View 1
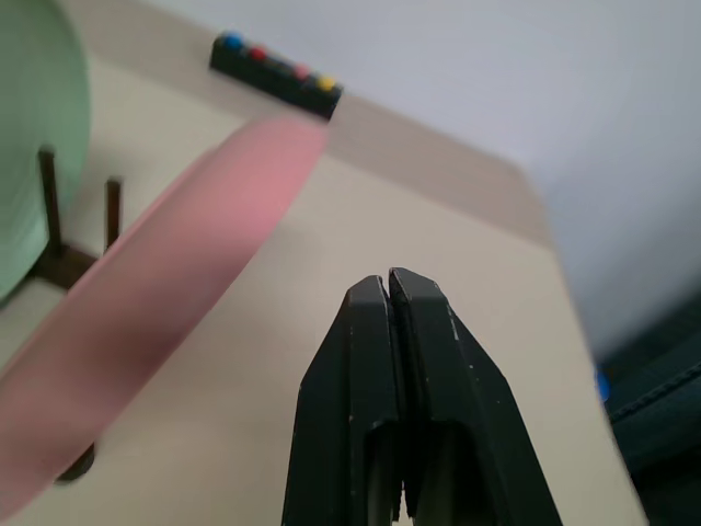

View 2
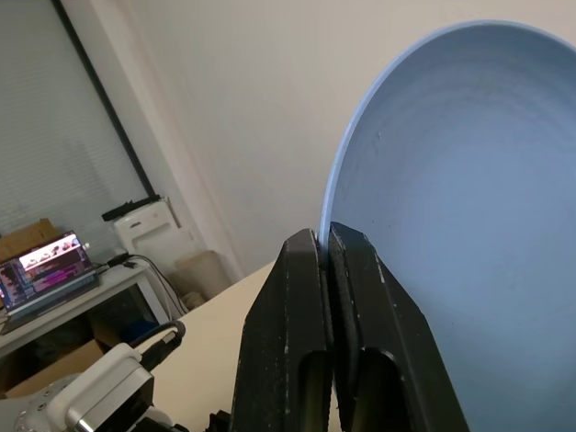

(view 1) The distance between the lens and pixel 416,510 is 3 inches.
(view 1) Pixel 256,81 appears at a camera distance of 21 inches.
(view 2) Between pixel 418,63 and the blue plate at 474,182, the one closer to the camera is pixel 418,63.
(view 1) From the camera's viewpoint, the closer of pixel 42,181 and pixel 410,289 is pixel 410,289.
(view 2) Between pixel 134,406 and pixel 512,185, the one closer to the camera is pixel 512,185.
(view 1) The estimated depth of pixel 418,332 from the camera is 3 inches.
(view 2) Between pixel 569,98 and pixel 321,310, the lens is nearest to pixel 321,310.
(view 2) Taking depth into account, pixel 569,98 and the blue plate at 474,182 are 2 inches apart.
